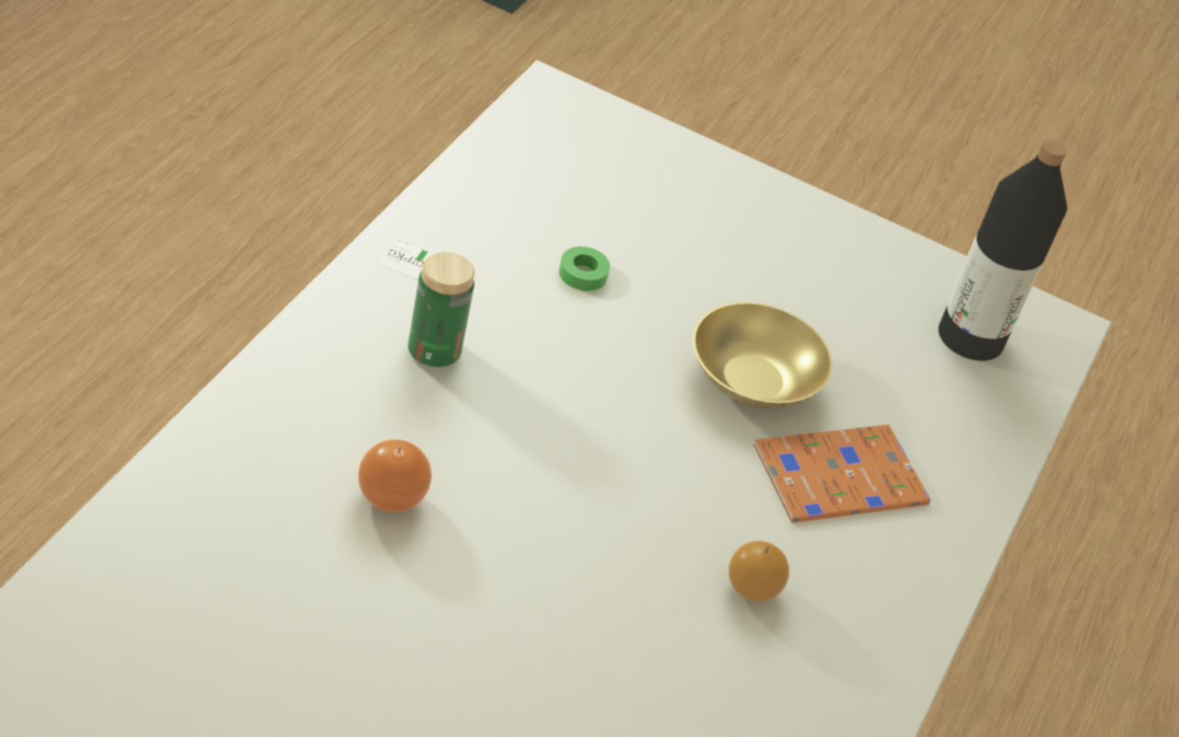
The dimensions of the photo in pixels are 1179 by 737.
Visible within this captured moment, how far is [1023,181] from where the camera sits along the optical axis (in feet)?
7.631

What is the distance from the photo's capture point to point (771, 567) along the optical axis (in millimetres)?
2097

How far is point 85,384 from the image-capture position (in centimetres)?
338.6

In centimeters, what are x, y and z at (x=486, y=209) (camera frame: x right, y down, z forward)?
(-13.2, -20.4, 252.3)

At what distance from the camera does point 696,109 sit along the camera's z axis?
4289 millimetres

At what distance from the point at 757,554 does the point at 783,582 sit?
0.138ft

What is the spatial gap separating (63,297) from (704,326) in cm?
158.0

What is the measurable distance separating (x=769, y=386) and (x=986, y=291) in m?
0.297

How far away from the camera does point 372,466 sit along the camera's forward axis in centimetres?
208.9

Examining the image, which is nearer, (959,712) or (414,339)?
(414,339)

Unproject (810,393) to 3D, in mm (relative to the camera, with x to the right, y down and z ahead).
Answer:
(263, 30, 2337)

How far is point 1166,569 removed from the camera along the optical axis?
11.637 feet

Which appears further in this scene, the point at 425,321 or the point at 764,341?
the point at 764,341

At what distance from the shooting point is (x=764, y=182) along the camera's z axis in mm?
2671

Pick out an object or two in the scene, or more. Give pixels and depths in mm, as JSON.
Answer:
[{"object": "jar", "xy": [441, 310], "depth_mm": 2231}]

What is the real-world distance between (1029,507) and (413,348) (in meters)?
1.675

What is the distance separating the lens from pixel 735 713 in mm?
2023

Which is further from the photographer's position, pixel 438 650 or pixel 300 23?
pixel 300 23
